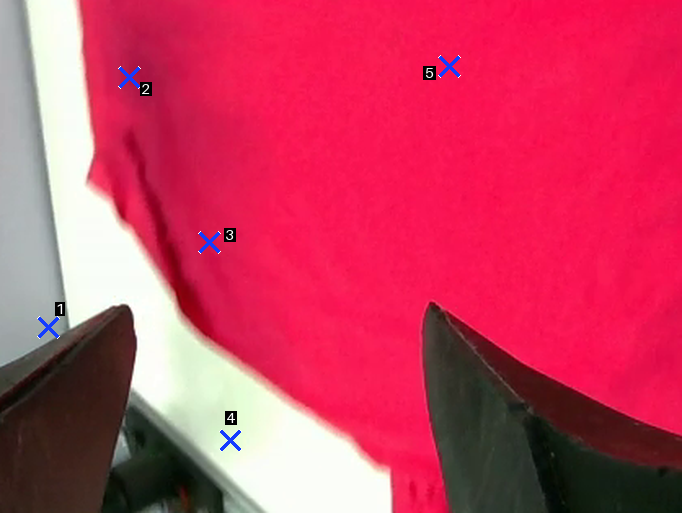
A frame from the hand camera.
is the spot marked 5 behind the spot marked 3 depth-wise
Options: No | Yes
No
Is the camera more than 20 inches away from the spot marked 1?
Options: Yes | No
Yes
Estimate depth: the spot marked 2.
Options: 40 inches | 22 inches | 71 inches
22 inches
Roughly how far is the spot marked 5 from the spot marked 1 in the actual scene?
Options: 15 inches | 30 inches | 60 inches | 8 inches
30 inches
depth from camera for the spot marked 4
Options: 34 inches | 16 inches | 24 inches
24 inches
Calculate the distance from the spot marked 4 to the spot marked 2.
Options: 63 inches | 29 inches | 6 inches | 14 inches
14 inches
